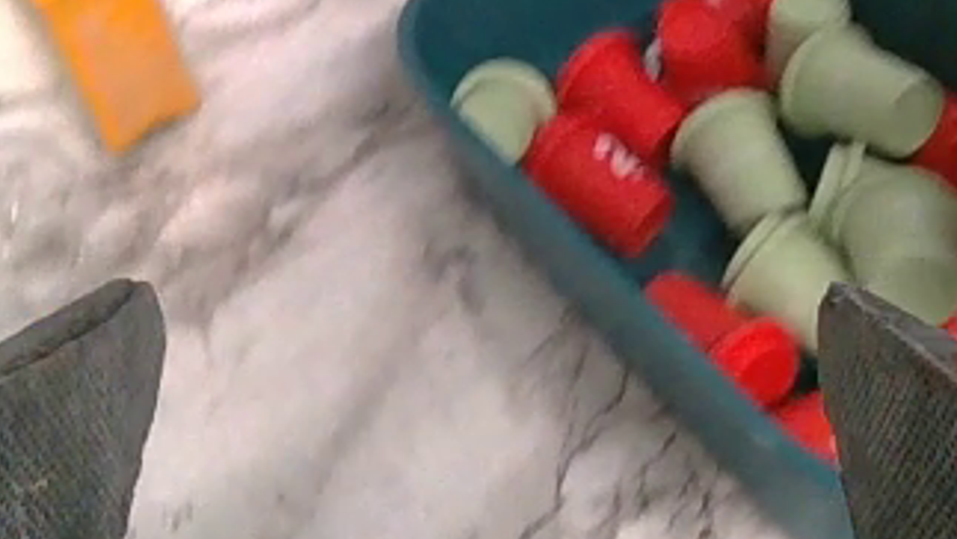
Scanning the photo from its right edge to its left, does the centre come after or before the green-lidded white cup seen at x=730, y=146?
after
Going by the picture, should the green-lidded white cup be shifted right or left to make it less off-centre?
left
